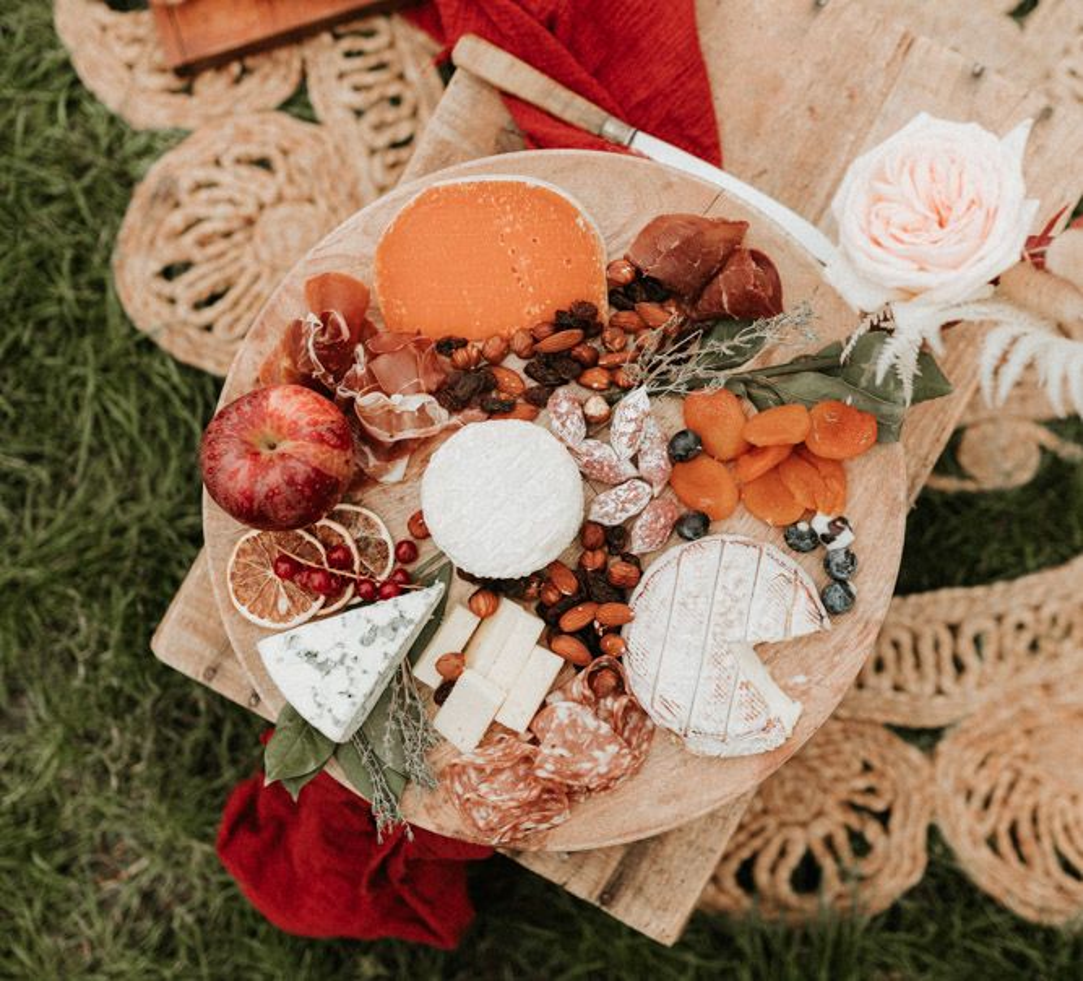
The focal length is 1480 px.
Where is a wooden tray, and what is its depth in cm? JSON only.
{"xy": [789, 663], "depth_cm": 77.5}
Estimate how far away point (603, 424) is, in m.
0.781
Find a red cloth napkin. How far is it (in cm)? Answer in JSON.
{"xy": [341, 868], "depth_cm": 88.2}
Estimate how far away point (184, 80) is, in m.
0.989
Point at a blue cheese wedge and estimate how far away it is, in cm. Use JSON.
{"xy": [346, 660], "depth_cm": 76.0}
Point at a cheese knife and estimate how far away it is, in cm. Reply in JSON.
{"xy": [621, 132], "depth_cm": 84.9}
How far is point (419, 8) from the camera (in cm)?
96.8
